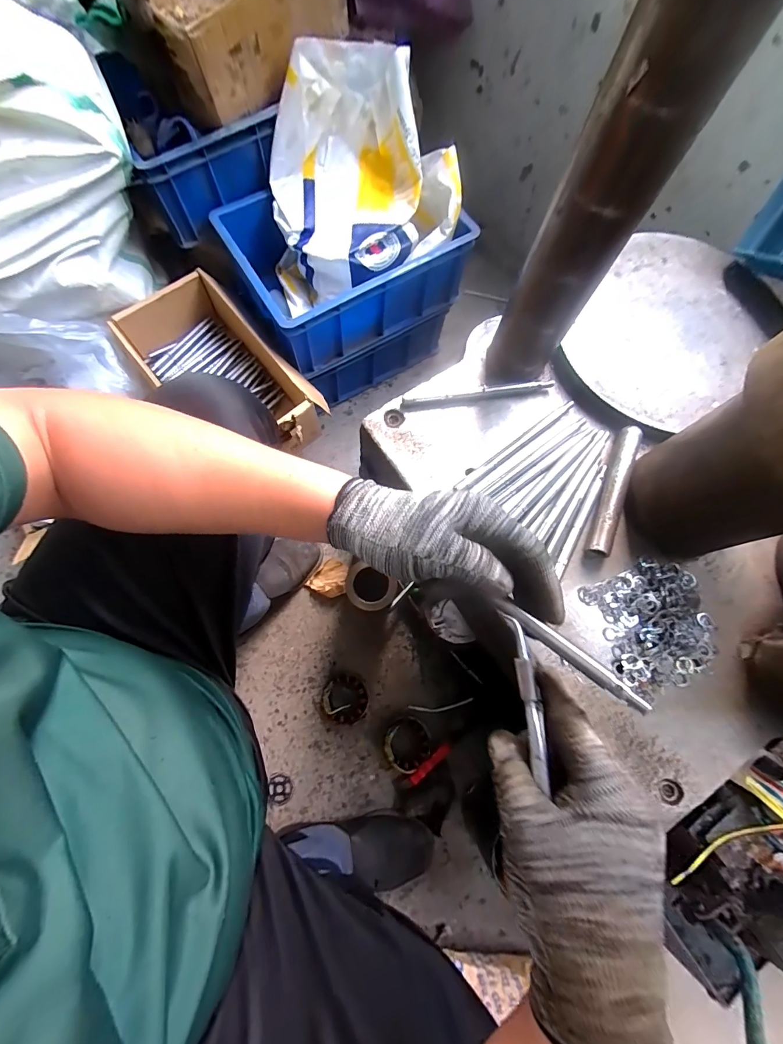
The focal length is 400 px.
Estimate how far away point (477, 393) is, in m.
0.430
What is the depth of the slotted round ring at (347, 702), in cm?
74.1
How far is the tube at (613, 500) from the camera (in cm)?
40.1
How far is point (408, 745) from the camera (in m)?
0.703
